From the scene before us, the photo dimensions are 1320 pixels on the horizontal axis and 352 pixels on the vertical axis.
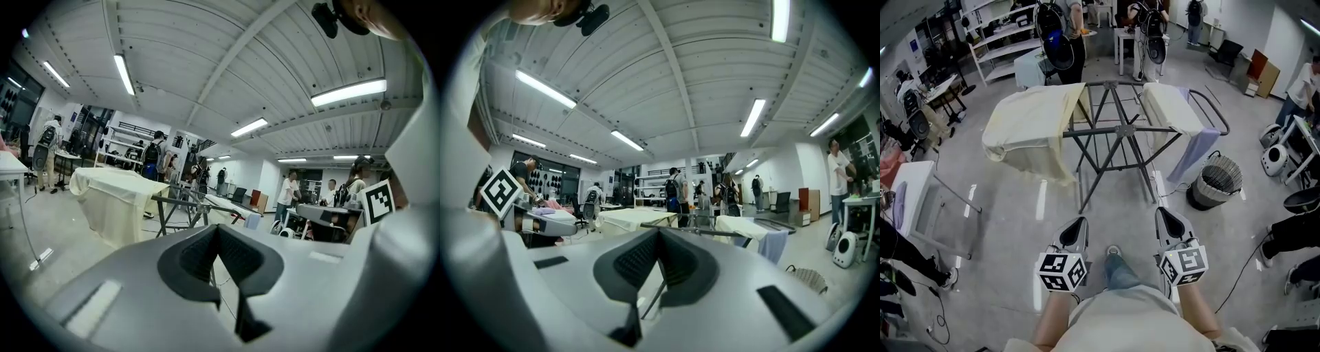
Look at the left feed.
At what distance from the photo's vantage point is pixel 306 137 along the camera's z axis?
2.509 m

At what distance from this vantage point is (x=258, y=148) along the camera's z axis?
458.9 cm

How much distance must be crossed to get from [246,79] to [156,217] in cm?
320.8

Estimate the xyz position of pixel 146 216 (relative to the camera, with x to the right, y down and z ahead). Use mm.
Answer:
(-1414, 875, 1784)

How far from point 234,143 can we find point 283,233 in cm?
367.7

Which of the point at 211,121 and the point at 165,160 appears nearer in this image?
the point at 165,160

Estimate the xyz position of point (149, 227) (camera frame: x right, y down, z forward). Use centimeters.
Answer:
(-116.7, 92.3, 148.8)

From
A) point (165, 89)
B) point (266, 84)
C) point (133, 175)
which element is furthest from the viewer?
point (165, 89)

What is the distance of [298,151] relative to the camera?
3580 mm

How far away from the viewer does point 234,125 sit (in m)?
3.221

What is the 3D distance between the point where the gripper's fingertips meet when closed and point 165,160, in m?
1.995

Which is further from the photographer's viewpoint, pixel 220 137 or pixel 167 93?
pixel 220 137

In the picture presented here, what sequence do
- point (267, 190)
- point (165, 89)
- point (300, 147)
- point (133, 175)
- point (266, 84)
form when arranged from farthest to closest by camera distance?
point (267, 190), point (300, 147), point (165, 89), point (266, 84), point (133, 175)

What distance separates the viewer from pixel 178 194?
3.210 meters

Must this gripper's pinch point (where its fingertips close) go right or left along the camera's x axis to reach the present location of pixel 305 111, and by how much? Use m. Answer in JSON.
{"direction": "right", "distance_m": 1.918}

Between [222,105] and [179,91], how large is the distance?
113.0 cm

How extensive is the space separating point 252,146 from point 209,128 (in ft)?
6.931

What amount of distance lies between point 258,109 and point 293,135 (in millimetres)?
1503

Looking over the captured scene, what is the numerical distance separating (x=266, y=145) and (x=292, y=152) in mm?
1228

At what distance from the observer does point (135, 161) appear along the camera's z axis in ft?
8.493

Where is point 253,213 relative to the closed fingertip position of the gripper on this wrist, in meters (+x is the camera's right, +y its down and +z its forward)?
(0.289, 0.263, 0.659)

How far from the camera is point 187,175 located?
10.641 ft

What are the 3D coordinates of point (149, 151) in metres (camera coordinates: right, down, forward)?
(-1.280, -0.422, 1.740)

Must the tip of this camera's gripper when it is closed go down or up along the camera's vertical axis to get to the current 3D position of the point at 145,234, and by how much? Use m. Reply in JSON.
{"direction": "down", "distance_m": 0.877}

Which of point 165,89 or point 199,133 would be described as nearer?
point 165,89

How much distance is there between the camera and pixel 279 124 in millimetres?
2414

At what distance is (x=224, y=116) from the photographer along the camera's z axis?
9.132ft
